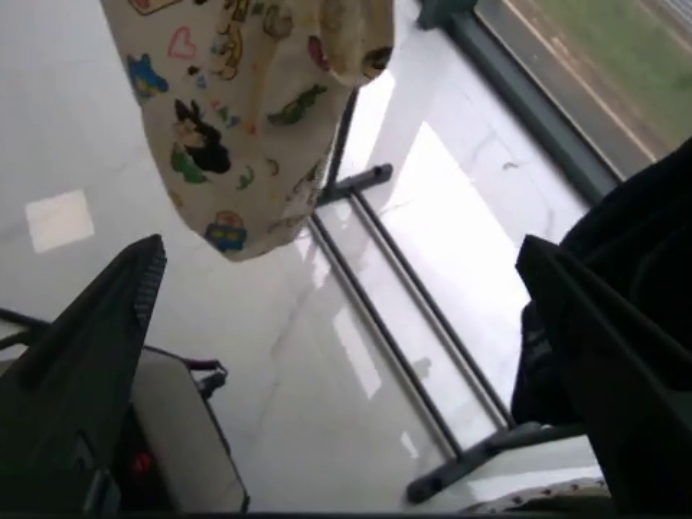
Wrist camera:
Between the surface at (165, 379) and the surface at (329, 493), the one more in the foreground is the surface at (165, 379).
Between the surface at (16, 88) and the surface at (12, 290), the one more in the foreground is the surface at (12, 290).
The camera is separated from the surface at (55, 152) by 109.4 cm.
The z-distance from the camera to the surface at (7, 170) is 103.7 cm.
